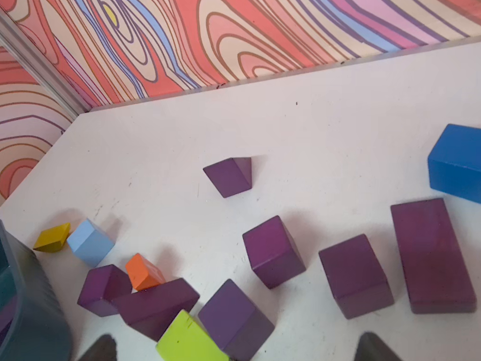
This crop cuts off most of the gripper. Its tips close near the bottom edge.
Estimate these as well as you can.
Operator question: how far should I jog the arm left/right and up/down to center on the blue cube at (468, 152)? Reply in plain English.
13.5 cm right and 1.5 cm up to line up with the blue cube at (468, 152).
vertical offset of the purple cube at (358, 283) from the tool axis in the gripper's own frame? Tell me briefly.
Move 3.8 cm down.
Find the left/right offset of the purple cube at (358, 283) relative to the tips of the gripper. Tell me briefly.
6.6 cm right.
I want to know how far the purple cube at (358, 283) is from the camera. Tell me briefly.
That's 17.0 cm.
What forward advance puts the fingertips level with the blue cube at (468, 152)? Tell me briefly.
10.8 cm ahead.
